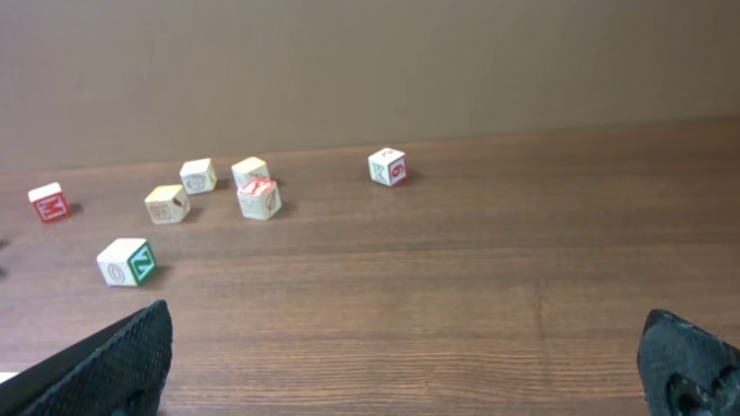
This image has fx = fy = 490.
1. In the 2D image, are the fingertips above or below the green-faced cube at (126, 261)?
below
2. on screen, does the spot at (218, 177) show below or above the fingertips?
above
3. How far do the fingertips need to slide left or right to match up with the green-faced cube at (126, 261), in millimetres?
left 237
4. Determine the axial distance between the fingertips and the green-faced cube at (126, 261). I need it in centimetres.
25.9
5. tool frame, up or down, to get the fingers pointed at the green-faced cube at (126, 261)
down
